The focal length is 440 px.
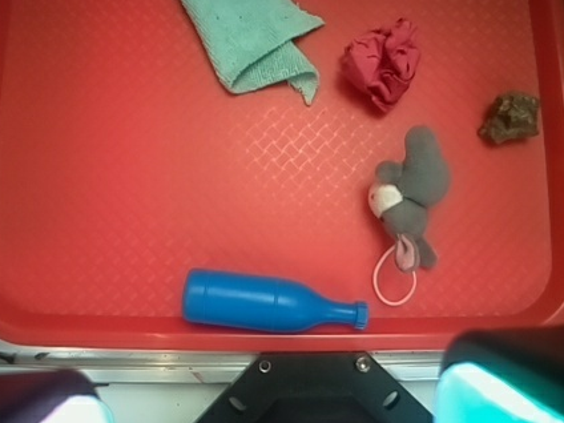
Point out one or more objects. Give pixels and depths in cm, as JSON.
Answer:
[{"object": "folded teal towel", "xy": [248, 25], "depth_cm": 30.4}, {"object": "grey plush mouse", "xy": [411, 192], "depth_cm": 27.1}, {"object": "red crumpled cloth ball", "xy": [382, 64], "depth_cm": 28.0}, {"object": "red tray", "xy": [87, 228], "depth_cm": 29.0}, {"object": "blue bottle", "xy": [274, 302], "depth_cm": 26.3}, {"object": "rock", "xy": [510, 117], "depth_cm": 28.6}]

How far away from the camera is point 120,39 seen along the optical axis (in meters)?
0.306

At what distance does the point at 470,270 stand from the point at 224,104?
20.2cm

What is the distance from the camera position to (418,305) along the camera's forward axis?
0.952 ft

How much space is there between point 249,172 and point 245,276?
71 mm

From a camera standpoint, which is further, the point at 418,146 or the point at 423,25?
the point at 423,25

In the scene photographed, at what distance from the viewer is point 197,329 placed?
27.9 centimetres

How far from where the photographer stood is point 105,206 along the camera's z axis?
0.956ft

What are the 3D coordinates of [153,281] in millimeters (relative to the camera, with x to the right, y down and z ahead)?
(-85, 46, 287)

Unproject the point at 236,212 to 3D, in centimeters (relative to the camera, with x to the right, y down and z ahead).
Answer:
(-3.1, 0.0, 29.3)

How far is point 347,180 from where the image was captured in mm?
297

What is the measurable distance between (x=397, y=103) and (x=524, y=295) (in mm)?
158

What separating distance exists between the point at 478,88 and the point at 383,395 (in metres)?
0.218

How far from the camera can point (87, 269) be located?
0.287 metres

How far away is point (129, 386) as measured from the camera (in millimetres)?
282

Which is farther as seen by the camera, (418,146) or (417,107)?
(417,107)

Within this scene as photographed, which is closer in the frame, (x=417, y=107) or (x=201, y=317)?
(x=201, y=317)

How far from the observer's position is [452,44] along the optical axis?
1.024 feet
